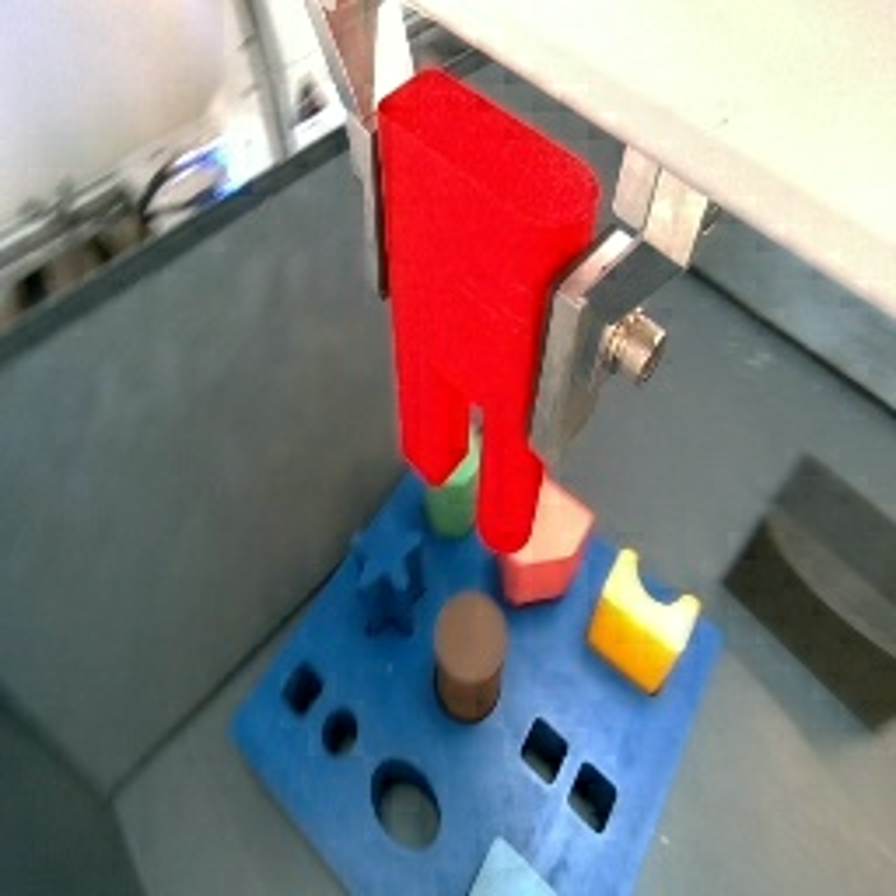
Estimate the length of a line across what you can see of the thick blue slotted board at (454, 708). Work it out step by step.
Physical size ≈ 24.3 cm
Edge pixels: (285, 649), (668, 784)
Size in the image = sqrt((668 - 285)^2 + (784 - 649)^2) = 406 px
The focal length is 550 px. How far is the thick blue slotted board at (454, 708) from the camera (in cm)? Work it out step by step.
Distance from the camera = focal length * physical size / size in the image = 550 * 24.3 / 406 = 32.9 cm
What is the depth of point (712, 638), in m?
0.36
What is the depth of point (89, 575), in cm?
35.2
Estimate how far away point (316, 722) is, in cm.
33.7
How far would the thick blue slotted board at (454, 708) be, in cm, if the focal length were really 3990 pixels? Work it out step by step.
Distance from the camera = focal length * physical size / size in the image = 3990 * 24.3 / 406 = 238.8 cm
